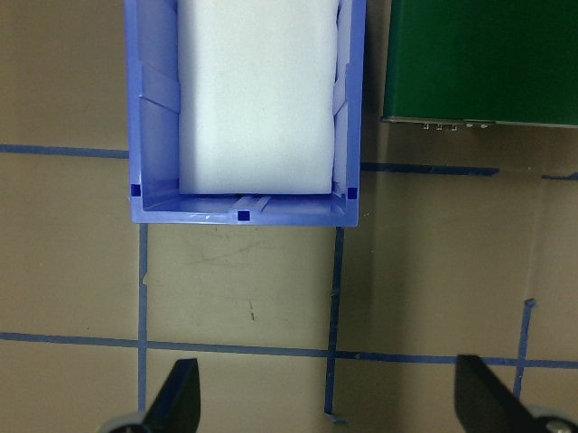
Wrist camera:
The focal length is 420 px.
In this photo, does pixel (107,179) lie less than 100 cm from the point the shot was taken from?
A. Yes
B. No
A
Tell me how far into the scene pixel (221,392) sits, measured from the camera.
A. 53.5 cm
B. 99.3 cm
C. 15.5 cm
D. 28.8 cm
A
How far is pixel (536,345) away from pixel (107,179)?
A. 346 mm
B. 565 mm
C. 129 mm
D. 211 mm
B
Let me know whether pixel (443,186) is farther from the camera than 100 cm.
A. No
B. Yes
A
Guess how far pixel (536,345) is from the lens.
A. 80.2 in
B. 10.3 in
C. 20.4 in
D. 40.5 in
C
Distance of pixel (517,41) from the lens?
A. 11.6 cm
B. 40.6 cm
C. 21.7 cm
B
